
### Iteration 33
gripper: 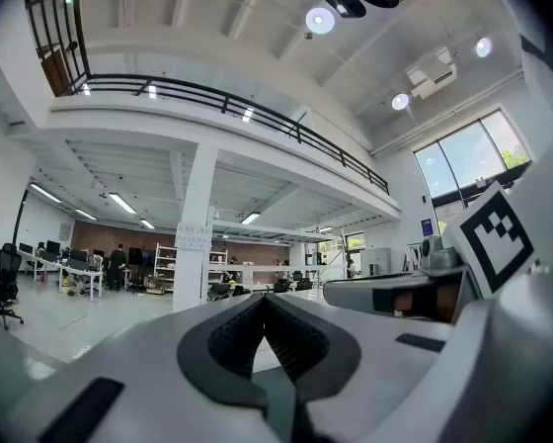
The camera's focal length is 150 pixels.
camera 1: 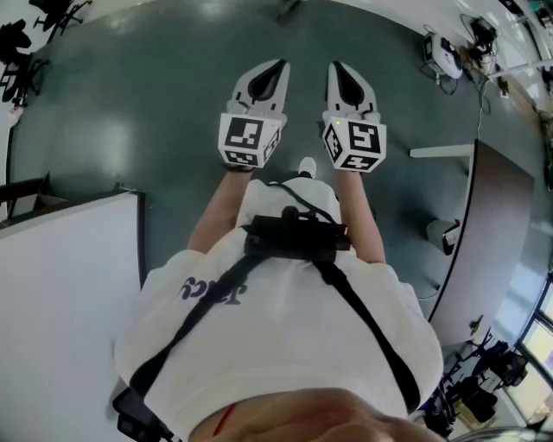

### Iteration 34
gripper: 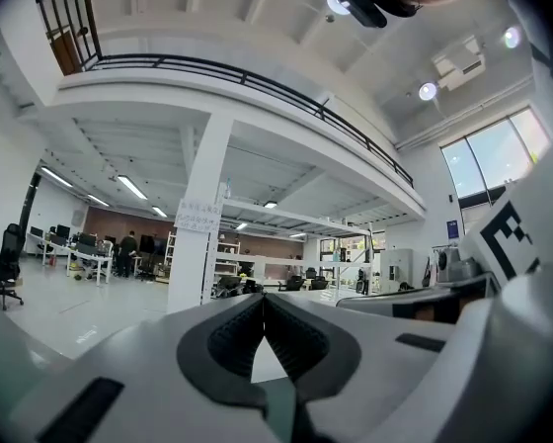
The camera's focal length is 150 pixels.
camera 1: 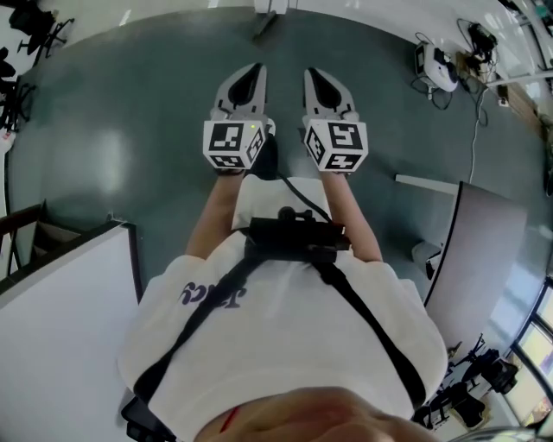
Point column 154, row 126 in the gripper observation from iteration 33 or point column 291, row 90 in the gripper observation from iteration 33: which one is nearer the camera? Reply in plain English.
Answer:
When point column 154, row 126 in the gripper observation from iteration 33 and point column 291, row 90 in the gripper observation from iteration 33 are compared by distance to the camera, the closer is point column 154, row 126 in the gripper observation from iteration 33.
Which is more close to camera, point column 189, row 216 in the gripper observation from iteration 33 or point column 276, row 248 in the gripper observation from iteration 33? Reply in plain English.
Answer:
Measured from the camera, the closer of point column 189, row 216 in the gripper observation from iteration 33 and point column 276, row 248 in the gripper observation from iteration 33 is point column 189, row 216 in the gripper observation from iteration 33.
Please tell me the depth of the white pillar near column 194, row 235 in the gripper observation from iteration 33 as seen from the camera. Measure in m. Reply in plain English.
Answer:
By my estimate, the white pillar near column 194, row 235 in the gripper observation from iteration 33 is 1.09m from the camera.
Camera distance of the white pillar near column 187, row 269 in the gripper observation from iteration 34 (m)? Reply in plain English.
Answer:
Along the camera's viewing axis, the white pillar near column 187, row 269 in the gripper observation from iteration 34 is 0.82m out.
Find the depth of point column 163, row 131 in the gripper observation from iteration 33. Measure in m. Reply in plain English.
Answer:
Point column 163, row 131 in the gripper observation from iteration 33 appears at a camera distance of 1.09m.
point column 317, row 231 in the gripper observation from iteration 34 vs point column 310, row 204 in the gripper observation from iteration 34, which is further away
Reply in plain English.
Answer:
Of point column 317, row 231 in the gripper observation from iteration 34 and point column 310, row 204 in the gripper observation from iteration 34, the more distant from the viewpoint is point column 310, row 204 in the gripper observation from iteration 34.
